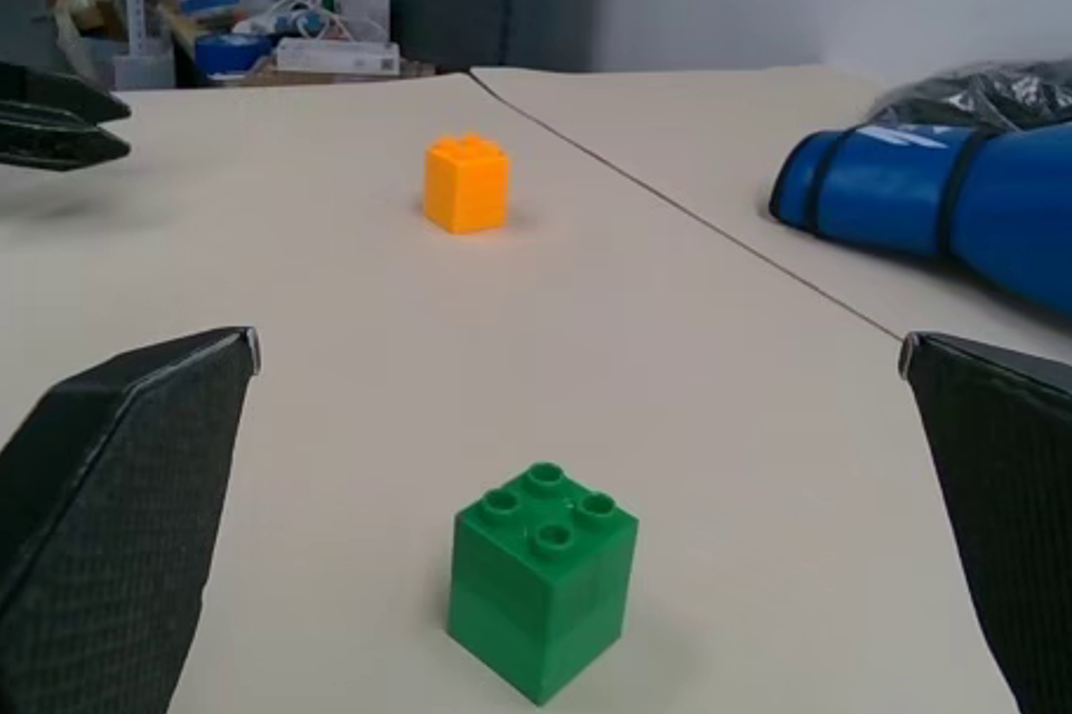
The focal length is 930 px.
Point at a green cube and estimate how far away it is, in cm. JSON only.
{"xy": [541, 581], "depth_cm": 20.0}
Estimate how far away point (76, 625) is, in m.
0.062
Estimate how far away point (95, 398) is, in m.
0.073
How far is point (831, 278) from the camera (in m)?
0.452
